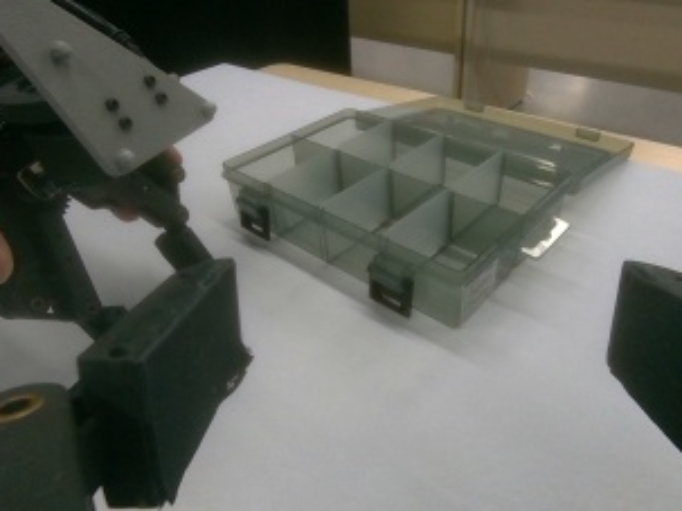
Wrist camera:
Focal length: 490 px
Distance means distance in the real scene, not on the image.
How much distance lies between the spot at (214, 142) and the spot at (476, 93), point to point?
161.8 cm
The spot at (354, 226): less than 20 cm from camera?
no
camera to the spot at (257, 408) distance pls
22.9 cm
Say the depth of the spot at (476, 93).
185.7 cm
